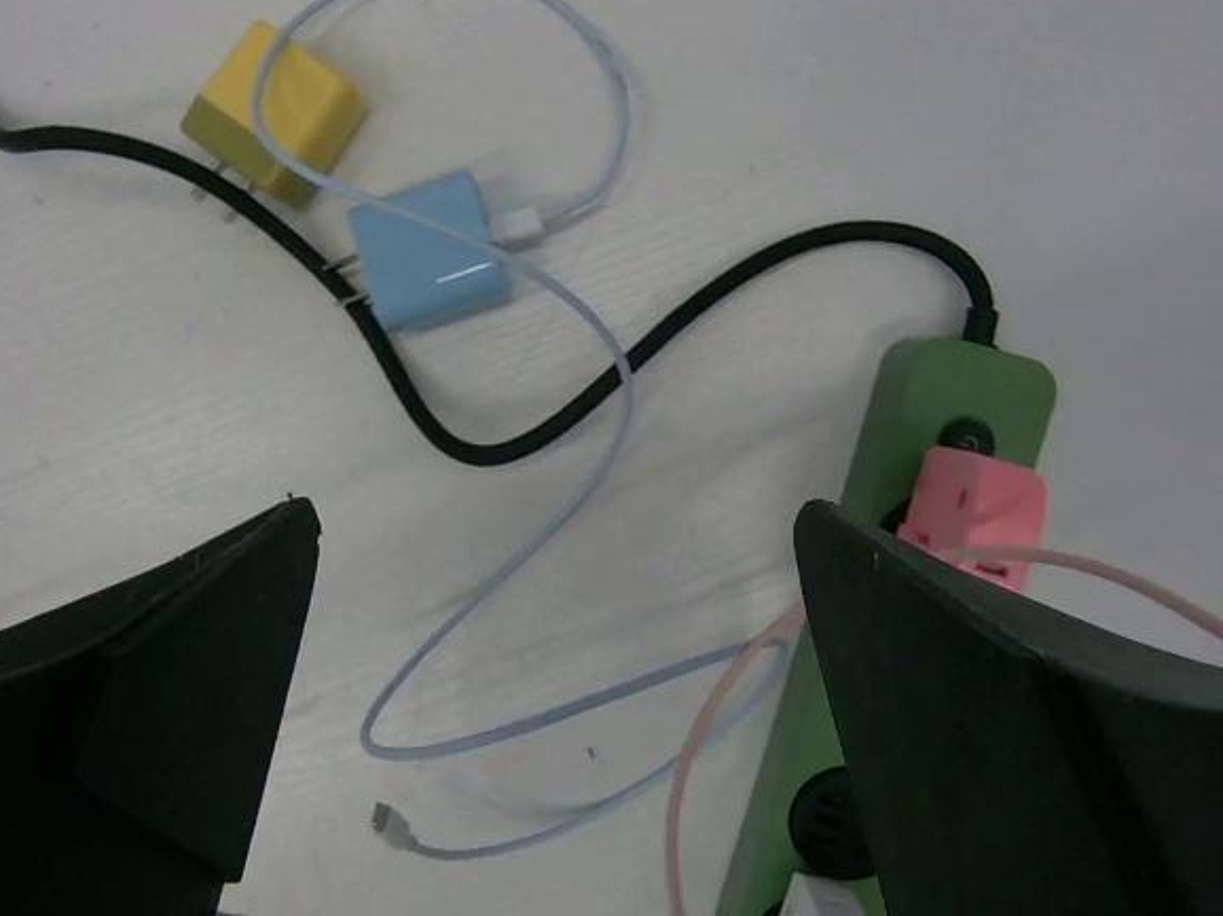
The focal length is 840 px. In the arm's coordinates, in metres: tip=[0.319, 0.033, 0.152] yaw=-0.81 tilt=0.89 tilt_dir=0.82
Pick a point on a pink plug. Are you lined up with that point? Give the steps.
Pink plug: pixel (972, 498)
Where the gripper would land if it went straight down: (590, 475)
Offset right in the picture ≈ 0.098 m
Offset up in the picture ≈ -0.001 m
Picture right, in the arm's axes = (cos(yaw), sin(yaw)) = (cos(-0.81), sin(-0.81)) = (0.689, -0.724)
Picture up, in the arm's axes = (-sin(yaw), cos(yaw)) = (0.724, 0.689)
Move = offset right × picture right + offset up × picture up = 0.098 × (0.689, -0.724) + (-0.001) × (0.724, 0.689) = (0.067, -0.072) m
New position = tip + move = (0.319, 0.033) + (0.067, -0.072) = (0.386, -0.039) m
Distance to move = √(0.067² + (-0.072)²) = 0.098 m
Lined up (within 0.02 m)? 0.098 ≥ 0.02, so no
